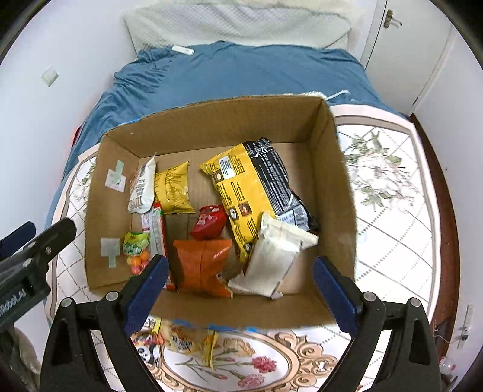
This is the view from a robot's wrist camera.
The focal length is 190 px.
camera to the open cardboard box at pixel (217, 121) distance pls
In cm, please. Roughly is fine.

22cm.

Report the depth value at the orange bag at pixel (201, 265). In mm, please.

215mm.

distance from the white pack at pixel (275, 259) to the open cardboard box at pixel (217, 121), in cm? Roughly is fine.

18cm.

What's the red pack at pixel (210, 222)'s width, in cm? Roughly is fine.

4cm.

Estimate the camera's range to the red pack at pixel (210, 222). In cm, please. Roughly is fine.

23cm.

